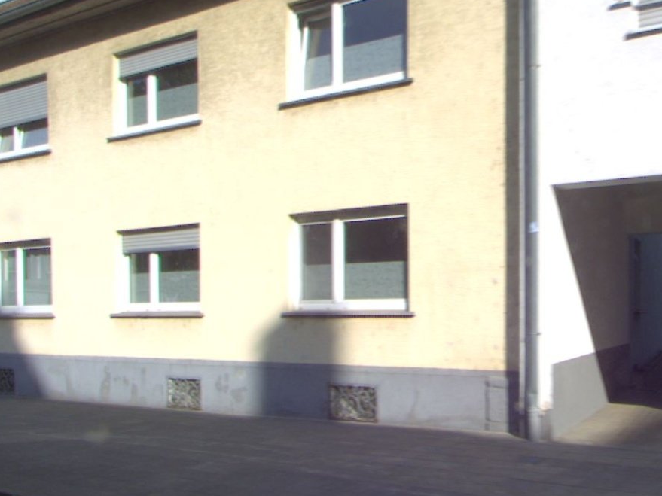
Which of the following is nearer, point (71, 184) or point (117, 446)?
point (117, 446)

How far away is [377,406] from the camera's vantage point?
9.20 metres

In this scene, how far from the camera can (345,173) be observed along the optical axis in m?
9.78

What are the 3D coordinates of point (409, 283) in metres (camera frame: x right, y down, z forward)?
(0.96, 0.41, 9.02)

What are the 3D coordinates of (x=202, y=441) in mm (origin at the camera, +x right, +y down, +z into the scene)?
(-1417, 2109, 8584)

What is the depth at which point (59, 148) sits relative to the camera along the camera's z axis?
14.0m

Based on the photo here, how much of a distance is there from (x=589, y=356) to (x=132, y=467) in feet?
18.2

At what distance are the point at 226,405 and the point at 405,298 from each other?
11.1 feet

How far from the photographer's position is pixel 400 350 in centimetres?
909

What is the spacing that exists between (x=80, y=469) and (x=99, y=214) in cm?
652

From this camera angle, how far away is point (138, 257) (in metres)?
14.0

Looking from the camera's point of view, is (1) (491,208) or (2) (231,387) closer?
(1) (491,208)

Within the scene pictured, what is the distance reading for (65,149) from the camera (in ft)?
45.3

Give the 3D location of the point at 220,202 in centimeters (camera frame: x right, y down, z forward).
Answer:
(-154, -60, 1132)

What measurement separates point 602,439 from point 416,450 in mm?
2021

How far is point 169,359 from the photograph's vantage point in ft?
38.8

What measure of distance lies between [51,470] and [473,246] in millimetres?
4844

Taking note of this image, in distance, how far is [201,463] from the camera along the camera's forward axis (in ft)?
24.1

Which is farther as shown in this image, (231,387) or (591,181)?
(231,387)

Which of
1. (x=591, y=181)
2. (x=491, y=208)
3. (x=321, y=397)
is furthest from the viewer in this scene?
(x=321, y=397)

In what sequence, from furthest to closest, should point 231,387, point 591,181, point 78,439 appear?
point 231,387, point 78,439, point 591,181

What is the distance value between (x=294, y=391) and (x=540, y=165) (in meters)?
4.59

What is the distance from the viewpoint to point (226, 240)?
1120 cm
